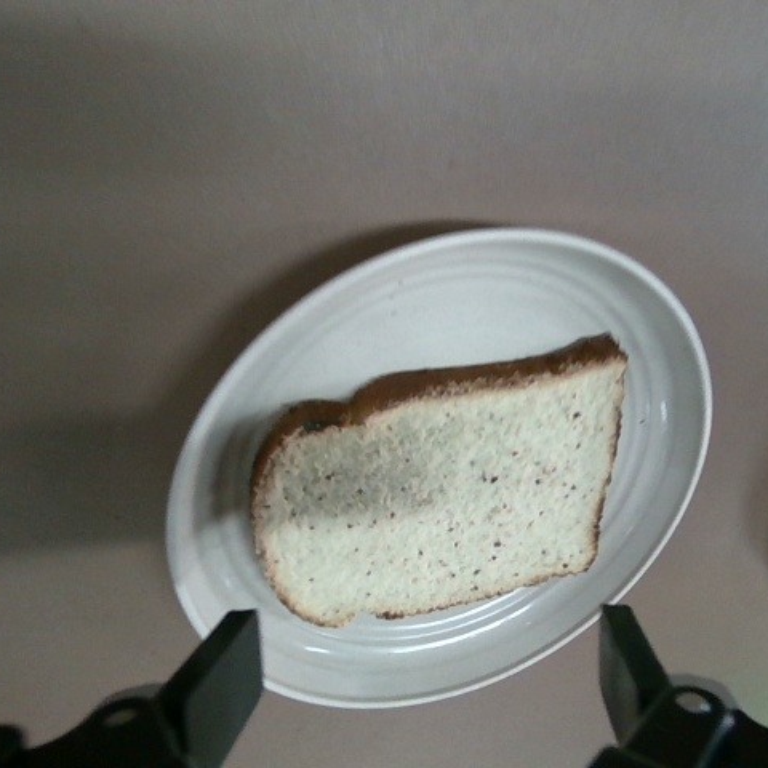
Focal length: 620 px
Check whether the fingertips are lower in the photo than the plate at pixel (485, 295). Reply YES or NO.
YES.
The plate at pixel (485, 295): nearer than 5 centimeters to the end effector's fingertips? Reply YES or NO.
NO.
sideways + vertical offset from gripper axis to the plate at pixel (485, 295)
1.4 centimeters right and 9.0 centimeters up.
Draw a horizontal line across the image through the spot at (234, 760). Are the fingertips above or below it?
Above.
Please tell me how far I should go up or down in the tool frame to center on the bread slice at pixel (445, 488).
2.1 centimeters up.
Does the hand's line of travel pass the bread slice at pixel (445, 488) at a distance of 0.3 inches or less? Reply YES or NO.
NO.
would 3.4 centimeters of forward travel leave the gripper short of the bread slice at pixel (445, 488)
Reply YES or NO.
YES.
